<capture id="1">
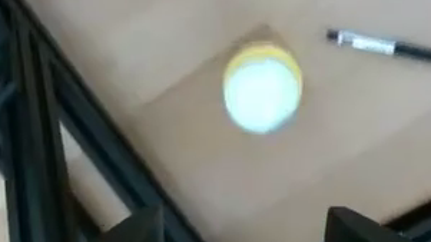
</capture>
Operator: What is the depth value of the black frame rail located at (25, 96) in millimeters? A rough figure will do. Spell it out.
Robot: Two hundred twenty millimetres.
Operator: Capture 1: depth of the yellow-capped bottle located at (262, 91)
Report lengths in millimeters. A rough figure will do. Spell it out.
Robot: One hundred seventy-one millimetres.
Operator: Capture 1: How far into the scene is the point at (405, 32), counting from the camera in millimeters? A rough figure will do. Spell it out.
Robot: Two hundred fifty-five millimetres.
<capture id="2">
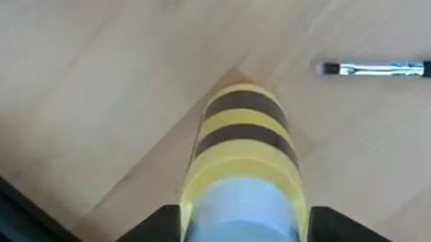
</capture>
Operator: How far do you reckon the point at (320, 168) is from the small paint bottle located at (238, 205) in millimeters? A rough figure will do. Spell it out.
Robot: One hundred four millimetres.
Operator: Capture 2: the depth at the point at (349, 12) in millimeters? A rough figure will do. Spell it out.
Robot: One hundred seventy-four millimetres.
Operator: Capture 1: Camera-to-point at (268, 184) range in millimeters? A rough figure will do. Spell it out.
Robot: Two hundred eighty-five millimetres.
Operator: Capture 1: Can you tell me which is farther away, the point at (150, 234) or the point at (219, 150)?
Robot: The point at (219, 150).
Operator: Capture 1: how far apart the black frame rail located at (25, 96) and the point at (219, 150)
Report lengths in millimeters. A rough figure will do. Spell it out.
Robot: One hundred seventeen millimetres.
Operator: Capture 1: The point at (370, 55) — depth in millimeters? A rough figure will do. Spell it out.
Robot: Two hundred sixty millimetres.
